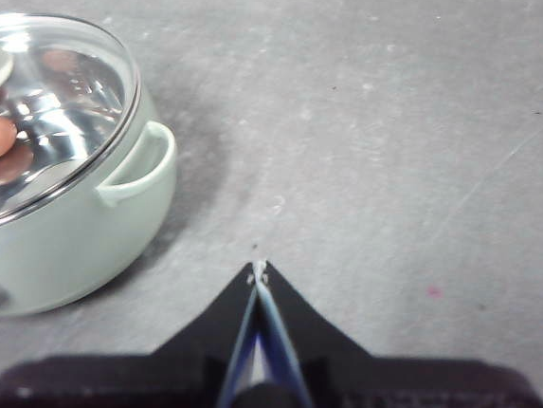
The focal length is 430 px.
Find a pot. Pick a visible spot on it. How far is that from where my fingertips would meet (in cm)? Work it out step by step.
Where the fingertips would meet: at (258, 272), depth ≈ 13.4 cm
Pot: at (52, 217), depth ≈ 28.5 cm
Forward = object depth - fingertip depth = 28.5 - 13.4 = 15.1 cm
Right of the fingertips ≈ -13.6 cm
Down from the fingertips ≈ -0.8 cm
Total distance = √(forward² + right² + down²) = √(15.1² + (-13.6)² + (-0.8)²) = 20.3 cm
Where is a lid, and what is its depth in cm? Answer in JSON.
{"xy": [54, 75], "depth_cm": 41.6}
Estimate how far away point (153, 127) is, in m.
0.33
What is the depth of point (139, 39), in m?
0.62
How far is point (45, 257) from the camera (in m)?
0.30
